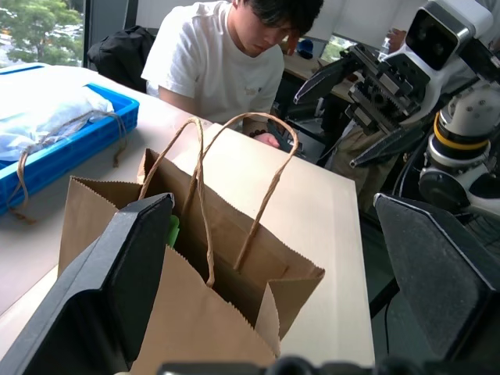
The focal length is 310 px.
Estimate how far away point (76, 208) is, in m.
0.227
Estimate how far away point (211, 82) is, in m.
0.904
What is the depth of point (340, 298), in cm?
43.0
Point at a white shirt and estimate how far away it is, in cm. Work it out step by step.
Pixel: (219, 58)
Endpoints: (158, 36), (278, 86)
Apparent span = √((278 - 158)² + (86 - 36)²) = 130 px
Real span ≈ 40.0 cm
Depth = focal length · real span / apparent span = 310 · 40.0 / 130 = 95.4 cm
